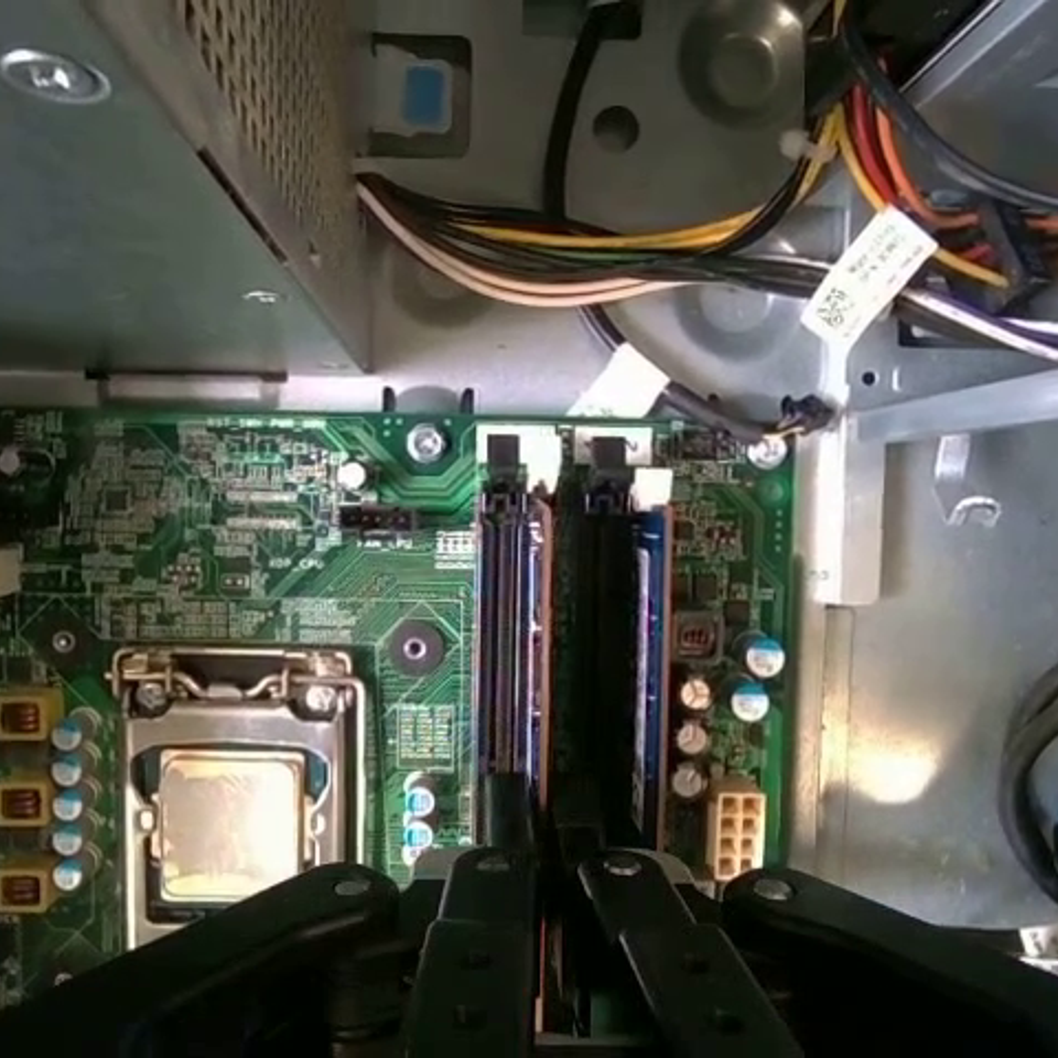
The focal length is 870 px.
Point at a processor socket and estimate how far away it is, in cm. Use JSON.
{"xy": [232, 814], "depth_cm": 18.2}
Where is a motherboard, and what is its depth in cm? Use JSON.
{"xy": [113, 671], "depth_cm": 18.0}
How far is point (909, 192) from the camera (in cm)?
15.2
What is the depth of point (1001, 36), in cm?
11.9
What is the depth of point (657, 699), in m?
0.159
